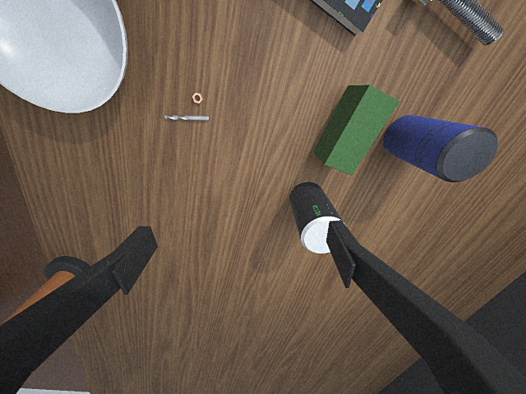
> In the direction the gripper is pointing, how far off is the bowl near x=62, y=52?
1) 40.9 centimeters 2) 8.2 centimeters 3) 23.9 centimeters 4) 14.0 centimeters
3) 23.9 centimeters
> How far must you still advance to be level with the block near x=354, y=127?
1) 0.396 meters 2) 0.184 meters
2) 0.184 meters
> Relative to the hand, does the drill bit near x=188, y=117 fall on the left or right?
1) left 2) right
1) left
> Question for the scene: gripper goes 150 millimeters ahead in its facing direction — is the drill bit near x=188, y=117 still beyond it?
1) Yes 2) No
1) Yes
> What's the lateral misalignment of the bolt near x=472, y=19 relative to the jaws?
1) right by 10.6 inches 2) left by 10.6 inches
1) right by 10.6 inches
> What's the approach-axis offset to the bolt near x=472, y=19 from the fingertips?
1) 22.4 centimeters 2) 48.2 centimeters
1) 22.4 centimeters
